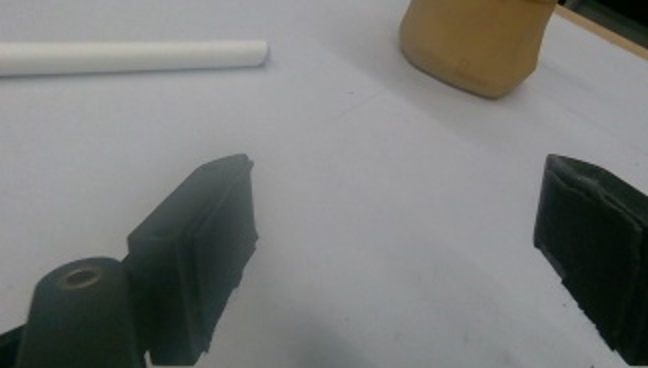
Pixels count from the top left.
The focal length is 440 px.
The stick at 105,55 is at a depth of 19.2 centimetres.
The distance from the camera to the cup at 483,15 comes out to 21.1 centimetres.
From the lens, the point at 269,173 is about 17.3 centimetres away.
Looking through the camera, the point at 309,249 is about 15.3 centimetres away.
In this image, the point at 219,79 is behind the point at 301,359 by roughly 7.9 centimetres.
